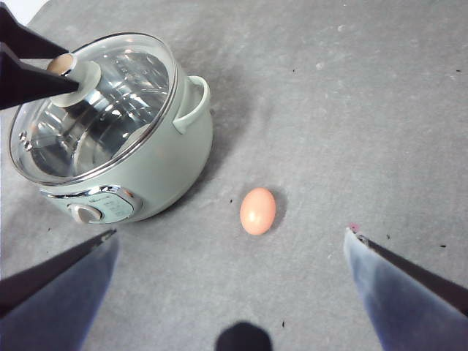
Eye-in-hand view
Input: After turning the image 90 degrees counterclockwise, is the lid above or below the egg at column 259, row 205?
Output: Below
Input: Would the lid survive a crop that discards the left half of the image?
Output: No
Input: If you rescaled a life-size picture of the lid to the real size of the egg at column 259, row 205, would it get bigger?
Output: No
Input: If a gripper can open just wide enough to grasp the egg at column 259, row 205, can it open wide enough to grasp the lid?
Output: No
